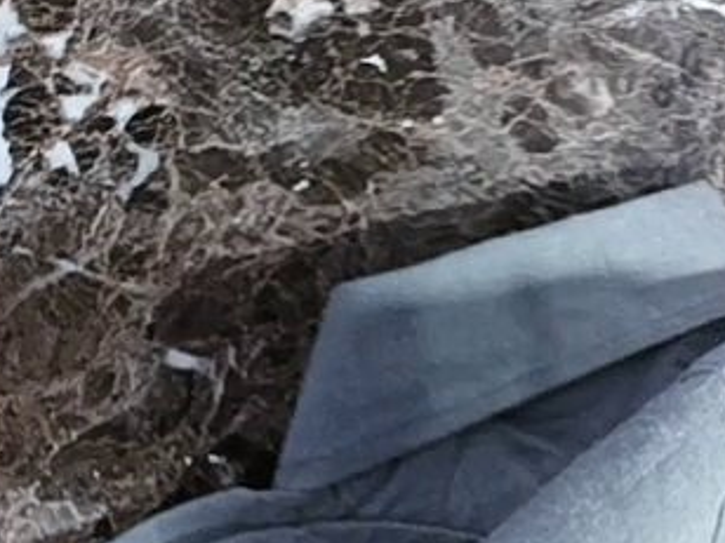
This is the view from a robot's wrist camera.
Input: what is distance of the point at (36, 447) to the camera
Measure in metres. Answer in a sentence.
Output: As far as I can tell, the point at (36, 447) is 0.150 m from the camera.
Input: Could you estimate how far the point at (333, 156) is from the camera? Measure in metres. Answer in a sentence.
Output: Along the camera's viewing axis, the point at (333, 156) is 0.181 m out.
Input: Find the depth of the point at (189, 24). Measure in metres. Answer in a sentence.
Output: The camera's distance to the point at (189, 24) comes out to 0.165 m.
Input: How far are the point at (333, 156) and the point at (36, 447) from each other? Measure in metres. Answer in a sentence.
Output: Taking depth into account, the point at (333, 156) and the point at (36, 447) are 0.090 m apart.
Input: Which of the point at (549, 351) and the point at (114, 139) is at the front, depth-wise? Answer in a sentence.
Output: Depth-wise, of the point at (549, 351) and the point at (114, 139), the nearer is the point at (114, 139).
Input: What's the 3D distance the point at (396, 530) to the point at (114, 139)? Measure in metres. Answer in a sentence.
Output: Going straight from the point at (396, 530) to the point at (114, 139) covers 0.101 m.
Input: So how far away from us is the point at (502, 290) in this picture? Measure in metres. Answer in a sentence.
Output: The point at (502, 290) sits 0.187 m from the camera.
